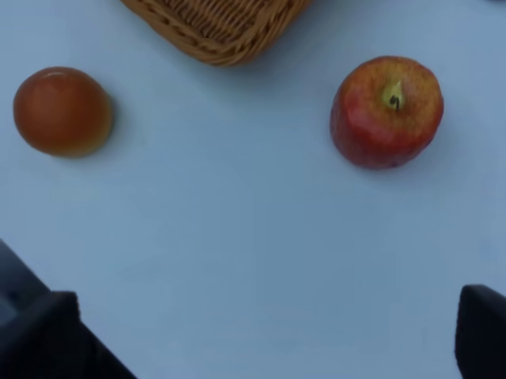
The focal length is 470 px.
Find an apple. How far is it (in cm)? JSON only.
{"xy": [387, 110], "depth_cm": 31.0}
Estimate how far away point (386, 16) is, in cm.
40.2
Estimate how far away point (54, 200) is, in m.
0.365
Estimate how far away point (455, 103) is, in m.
0.386
